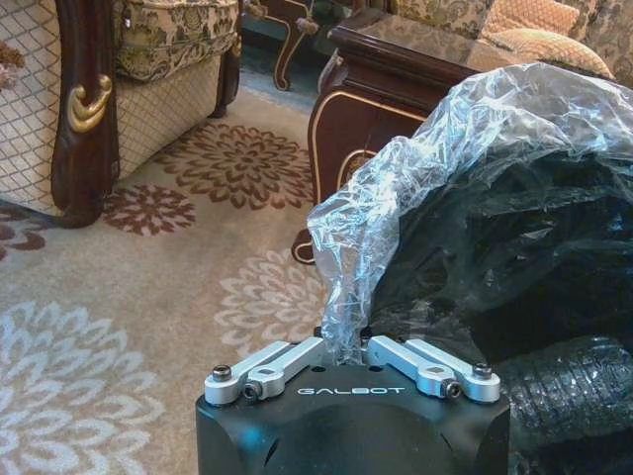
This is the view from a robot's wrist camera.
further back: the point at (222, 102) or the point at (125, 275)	The point at (222, 102).
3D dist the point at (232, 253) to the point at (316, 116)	37.5 cm.
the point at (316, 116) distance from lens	75.5 cm.
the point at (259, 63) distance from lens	234.9 cm.
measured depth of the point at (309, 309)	83.9 cm.
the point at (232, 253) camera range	92.1 cm.
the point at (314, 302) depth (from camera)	85.9 cm.
